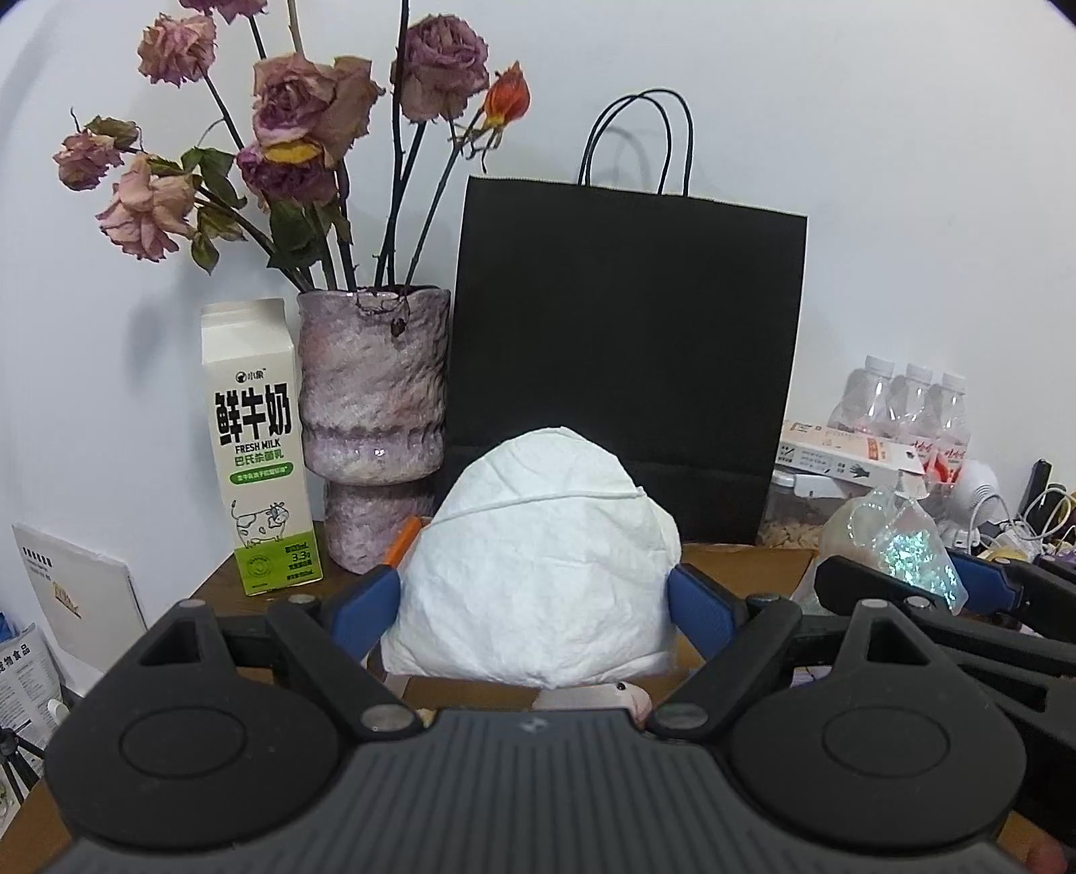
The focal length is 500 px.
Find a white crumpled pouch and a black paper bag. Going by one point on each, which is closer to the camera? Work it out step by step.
White crumpled pouch: pixel (539, 565), depth ≈ 13.1 cm
Black paper bag: pixel (626, 350), depth ≈ 34.5 cm
Comparison: 13.1 < 34.5
Closer to the camera: white crumpled pouch
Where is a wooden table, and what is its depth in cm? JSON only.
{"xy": [222, 585], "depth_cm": 36.2}
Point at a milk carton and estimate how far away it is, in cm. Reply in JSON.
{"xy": [259, 451], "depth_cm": 33.4}
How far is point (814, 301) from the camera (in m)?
0.427
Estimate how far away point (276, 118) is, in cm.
20.8
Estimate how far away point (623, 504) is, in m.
0.145
